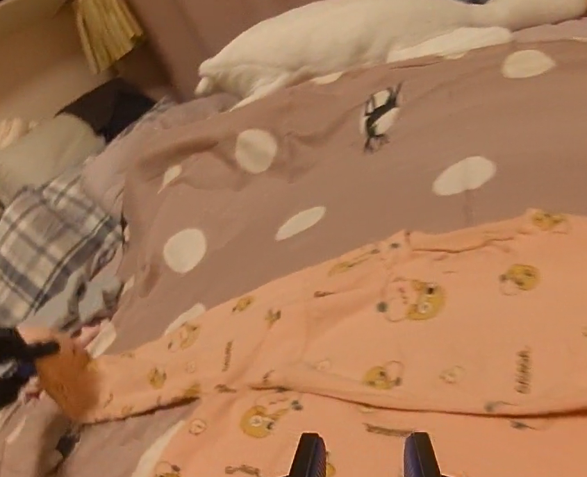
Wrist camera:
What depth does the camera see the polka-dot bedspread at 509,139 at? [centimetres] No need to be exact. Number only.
40
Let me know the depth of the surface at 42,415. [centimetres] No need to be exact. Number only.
49
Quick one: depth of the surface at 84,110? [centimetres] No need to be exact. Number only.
142
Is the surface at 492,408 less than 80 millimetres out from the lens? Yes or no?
No.
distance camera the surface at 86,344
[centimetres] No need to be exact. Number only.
57
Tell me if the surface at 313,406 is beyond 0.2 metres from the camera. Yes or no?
Yes.
